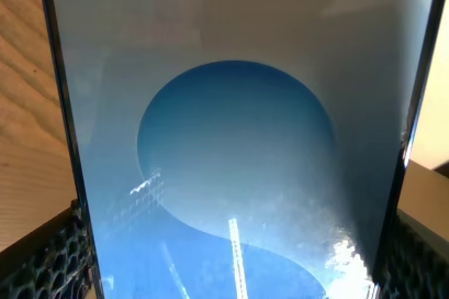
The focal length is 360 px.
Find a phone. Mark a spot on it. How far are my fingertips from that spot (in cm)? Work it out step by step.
Where the fingertips would meet: pixel (234, 227), depth ≈ 9.5 cm
Phone: pixel (243, 17), depth ≈ 6.7 cm
Forward = object depth − fingertip depth = 6.7 − 9.5 = -2.8 cm
Right of the fingertips ≈ 0.2 cm
Down from the fingertips ≈ -5.0 cm
Distance = √(forward² + right² + down²) = √((-2.8)² + 0.2² + (-5.0)²) = 5.7 cm
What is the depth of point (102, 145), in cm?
7.8
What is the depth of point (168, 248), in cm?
8.9
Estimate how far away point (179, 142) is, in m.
0.077
